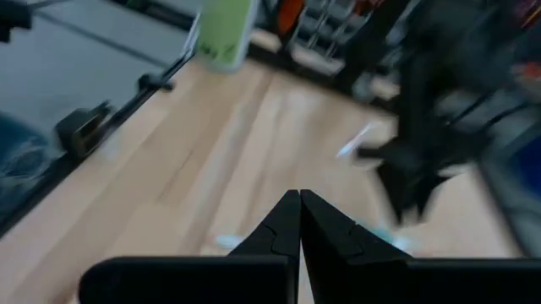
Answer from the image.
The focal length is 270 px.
<question>How far from the camera would you say the spot at (208, 96) is?</question>
<answer>about 51.5 centimetres</answer>
<question>How far from the camera would you say the spot at (522, 192) is?</question>
<answer>about 231.1 centimetres</answer>
<question>How far from the camera would you say the spot at (248, 95) is?</question>
<answer>about 56.0 centimetres</answer>
<question>How far from the camera would you say the spot at (450, 207) is?</question>
<answer>about 52.2 centimetres</answer>
<question>How far from the camera would you say the spot at (355, 138) is?</question>
<answer>about 57.8 centimetres</answer>
<question>How far from the camera would you say the spot at (163, 240) is?</question>
<answer>about 31.2 centimetres</answer>
